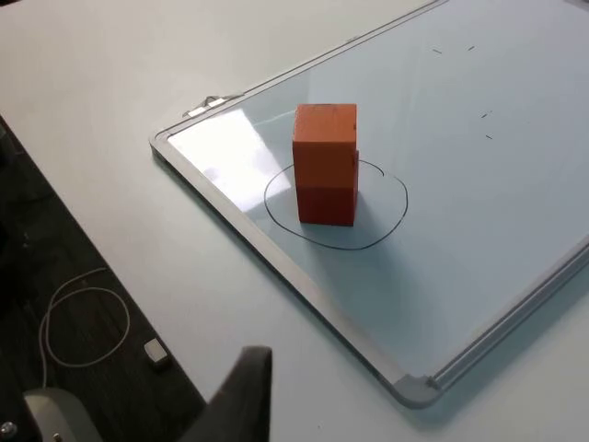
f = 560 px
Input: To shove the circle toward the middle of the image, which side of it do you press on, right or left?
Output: right
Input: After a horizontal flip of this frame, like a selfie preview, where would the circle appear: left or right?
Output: left
